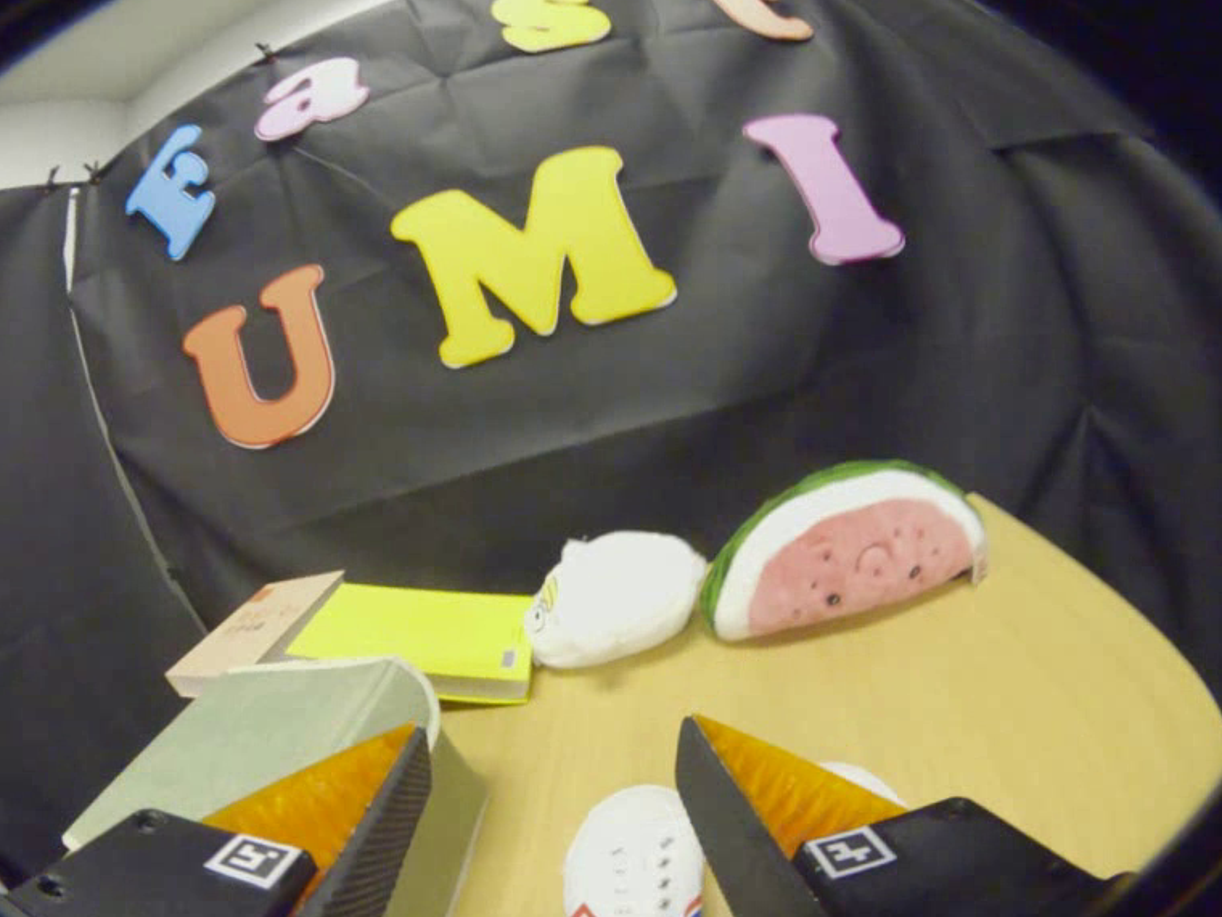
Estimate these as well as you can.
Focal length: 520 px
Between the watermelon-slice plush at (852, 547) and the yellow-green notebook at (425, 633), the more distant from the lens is the yellow-green notebook.
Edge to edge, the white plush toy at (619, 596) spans 17.4 cm.
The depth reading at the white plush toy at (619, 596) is 46.9 cm.
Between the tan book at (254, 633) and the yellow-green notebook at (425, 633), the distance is 21.4 cm.
